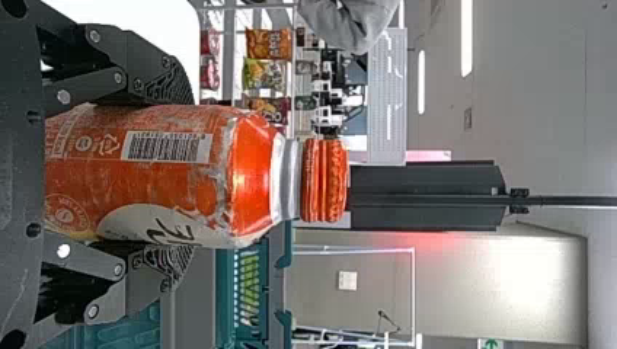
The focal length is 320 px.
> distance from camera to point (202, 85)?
about 60.5 in
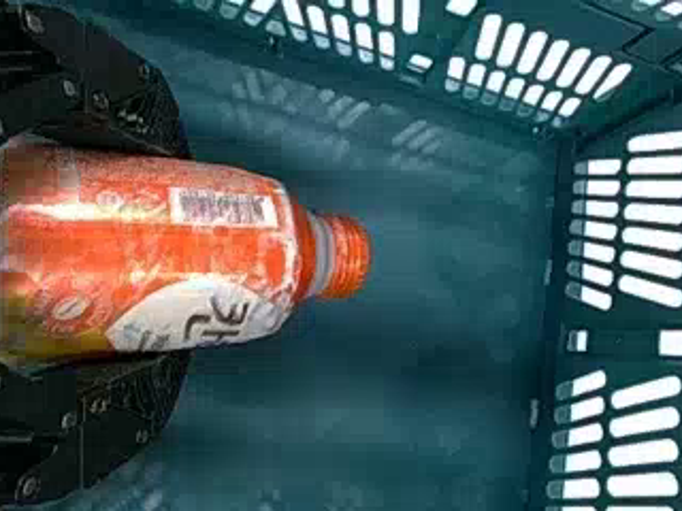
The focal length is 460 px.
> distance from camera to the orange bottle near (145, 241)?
about 5.7 in
